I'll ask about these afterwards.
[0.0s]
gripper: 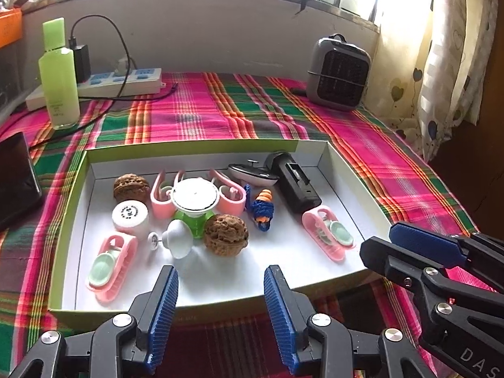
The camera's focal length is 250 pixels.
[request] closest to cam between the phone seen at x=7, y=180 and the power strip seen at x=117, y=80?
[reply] It's the phone.
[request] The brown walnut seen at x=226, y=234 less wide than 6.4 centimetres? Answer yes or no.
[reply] yes
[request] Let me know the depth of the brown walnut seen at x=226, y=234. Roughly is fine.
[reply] 16 centimetres or so.
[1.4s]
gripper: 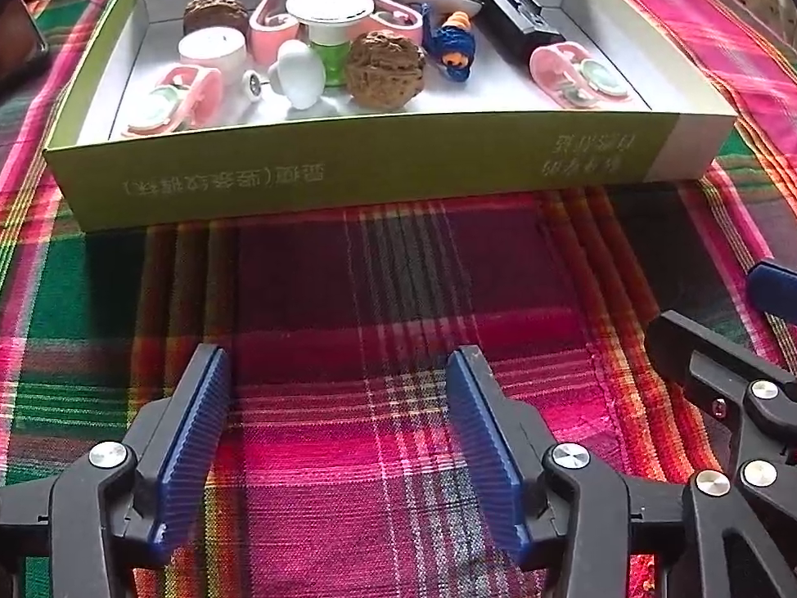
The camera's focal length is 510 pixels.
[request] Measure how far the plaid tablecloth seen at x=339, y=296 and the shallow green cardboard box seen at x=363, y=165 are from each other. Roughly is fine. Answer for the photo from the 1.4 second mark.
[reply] That's roughly 4 centimetres.
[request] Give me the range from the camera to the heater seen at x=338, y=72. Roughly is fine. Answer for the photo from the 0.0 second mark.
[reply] Roughly 36 centimetres from the viewpoint.
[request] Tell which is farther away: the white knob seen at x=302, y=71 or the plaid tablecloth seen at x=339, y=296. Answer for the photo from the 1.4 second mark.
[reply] The white knob is deeper.
